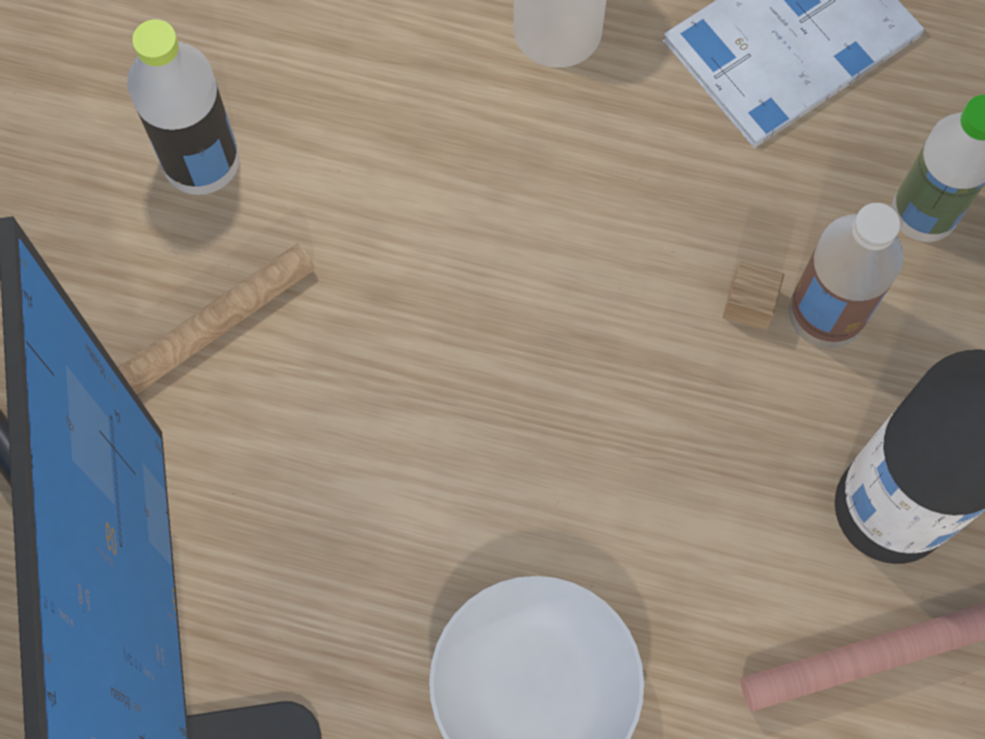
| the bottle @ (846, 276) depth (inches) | 43.7 |
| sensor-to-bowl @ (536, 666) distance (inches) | 45.1 |
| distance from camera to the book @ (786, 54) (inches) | 51.2 |
